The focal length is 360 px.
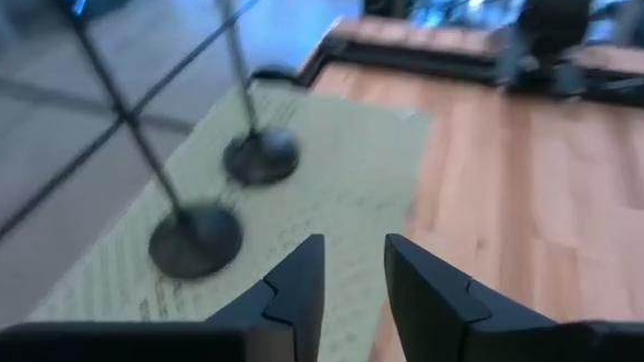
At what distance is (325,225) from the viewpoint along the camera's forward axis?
0.27 metres

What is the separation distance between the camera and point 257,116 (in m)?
0.37

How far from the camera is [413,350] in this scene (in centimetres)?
8.2

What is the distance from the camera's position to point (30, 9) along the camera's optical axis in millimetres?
2947

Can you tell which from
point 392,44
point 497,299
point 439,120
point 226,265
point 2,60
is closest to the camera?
point 497,299

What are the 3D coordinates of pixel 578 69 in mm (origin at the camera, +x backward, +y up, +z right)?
(-585, 184, 421)

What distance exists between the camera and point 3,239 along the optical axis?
1.43m

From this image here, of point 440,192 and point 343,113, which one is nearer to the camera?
point 343,113

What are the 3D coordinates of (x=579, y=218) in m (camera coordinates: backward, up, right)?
(-0.426, -0.045, 0.311)

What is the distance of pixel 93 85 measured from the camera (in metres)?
2.15

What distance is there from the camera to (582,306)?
355 mm

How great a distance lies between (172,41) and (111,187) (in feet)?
4.35

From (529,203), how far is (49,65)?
9.480 feet

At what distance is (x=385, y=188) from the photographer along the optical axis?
294 mm

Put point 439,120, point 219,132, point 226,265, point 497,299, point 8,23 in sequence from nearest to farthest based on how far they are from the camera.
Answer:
point 497,299 → point 226,265 → point 219,132 → point 439,120 → point 8,23

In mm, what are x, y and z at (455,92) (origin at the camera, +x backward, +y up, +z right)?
(-607, 150, 225)

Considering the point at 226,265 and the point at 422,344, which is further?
the point at 226,265

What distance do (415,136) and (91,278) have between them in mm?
287

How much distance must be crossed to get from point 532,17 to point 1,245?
1887 millimetres

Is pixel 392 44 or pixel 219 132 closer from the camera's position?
pixel 219 132

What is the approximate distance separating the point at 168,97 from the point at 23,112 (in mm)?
818

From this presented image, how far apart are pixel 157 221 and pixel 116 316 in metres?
0.07

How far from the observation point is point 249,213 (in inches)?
11.19
